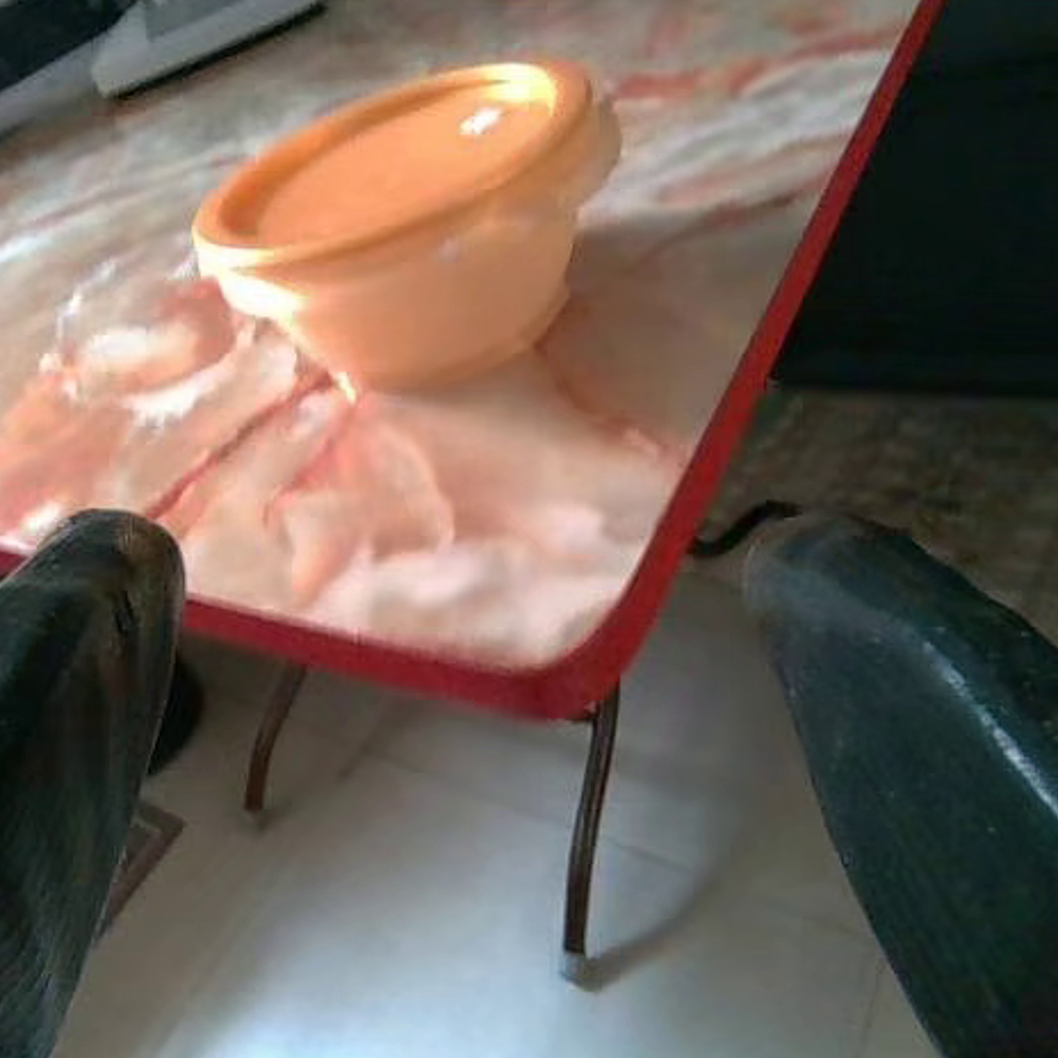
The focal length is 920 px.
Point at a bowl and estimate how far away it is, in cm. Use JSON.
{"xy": [397, 233], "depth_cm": 22.1}
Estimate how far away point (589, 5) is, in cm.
53.0
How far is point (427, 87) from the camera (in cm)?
30.6
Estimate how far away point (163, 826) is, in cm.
102.4
